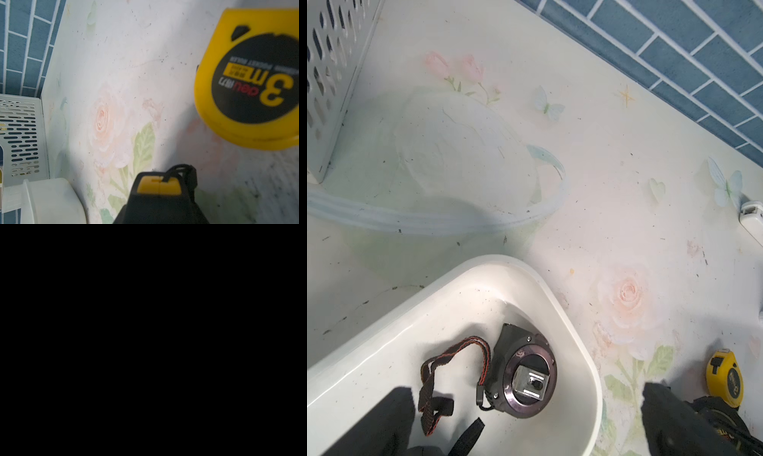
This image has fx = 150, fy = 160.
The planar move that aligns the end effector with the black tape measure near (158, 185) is 0.1 cm to the right and 2.6 cm up.
